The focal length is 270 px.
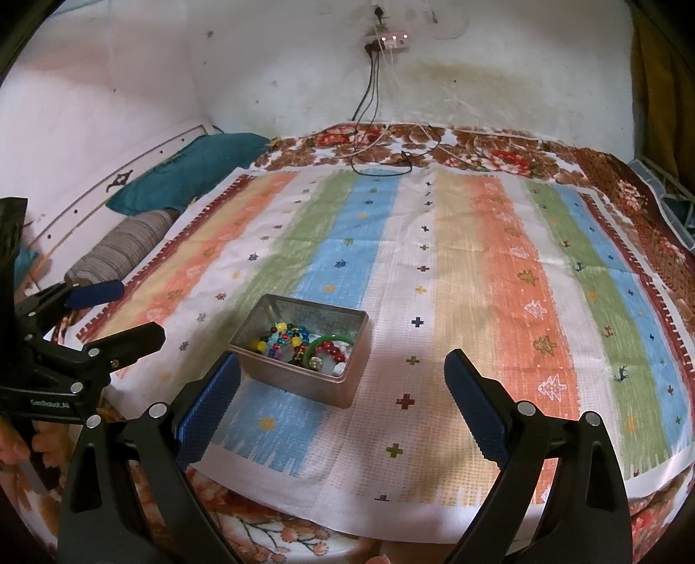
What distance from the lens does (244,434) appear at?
0.25m

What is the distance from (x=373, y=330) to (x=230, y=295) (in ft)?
0.83

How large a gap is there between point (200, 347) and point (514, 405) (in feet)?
1.30

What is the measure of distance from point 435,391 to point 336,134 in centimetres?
103.8

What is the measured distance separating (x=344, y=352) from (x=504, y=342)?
212 mm

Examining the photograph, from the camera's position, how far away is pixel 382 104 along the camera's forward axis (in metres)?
0.89

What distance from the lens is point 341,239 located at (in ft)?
1.68

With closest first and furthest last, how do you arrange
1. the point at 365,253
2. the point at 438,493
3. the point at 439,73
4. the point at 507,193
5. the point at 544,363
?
the point at 438,493, the point at 544,363, the point at 365,253, the point at 507,193, the point at 439,73

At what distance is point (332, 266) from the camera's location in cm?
46.5

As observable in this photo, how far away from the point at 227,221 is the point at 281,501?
0.66m

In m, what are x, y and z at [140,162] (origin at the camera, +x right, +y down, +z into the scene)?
(-0.871, -0.510, 0.790)

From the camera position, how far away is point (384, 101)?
0.88 meters

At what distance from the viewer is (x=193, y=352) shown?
0.34 metres

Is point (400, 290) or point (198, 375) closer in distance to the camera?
point (198, 375)

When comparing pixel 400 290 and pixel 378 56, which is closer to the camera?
pixel 400 290

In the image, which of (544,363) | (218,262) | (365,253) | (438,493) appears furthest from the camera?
(218,262)

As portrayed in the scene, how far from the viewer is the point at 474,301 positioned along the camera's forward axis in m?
0.36

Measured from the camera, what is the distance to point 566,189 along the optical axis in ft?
1.92

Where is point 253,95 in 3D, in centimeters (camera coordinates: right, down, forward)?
(-43.8, -88.0, 96.8)

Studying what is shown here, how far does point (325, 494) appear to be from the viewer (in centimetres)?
18.7

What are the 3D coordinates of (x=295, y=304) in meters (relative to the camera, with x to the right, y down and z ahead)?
(-0.065, 0.026, 0.328)

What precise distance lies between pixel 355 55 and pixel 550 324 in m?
1.08

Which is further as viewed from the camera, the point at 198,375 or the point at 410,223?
the point at 410,223
